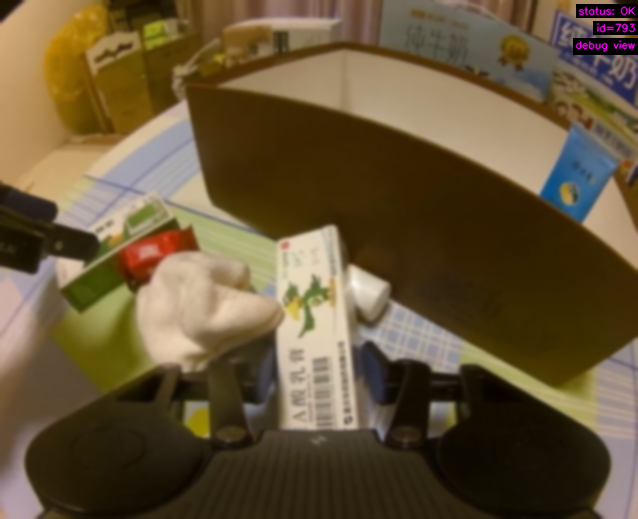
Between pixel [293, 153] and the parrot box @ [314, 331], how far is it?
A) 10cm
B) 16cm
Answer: A)
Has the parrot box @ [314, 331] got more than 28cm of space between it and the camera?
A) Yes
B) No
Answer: B)
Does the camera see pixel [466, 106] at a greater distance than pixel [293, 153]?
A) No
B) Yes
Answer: B)
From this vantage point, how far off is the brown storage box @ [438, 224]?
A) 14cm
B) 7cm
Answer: A)
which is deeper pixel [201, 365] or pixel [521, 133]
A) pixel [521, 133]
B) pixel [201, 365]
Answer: A)
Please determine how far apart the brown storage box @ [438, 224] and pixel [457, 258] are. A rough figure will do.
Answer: 2cm
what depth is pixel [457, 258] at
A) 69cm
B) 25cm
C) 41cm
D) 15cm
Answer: D)
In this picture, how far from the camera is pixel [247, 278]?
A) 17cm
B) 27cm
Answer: A)
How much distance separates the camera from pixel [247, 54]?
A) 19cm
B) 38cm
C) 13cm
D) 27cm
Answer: B)
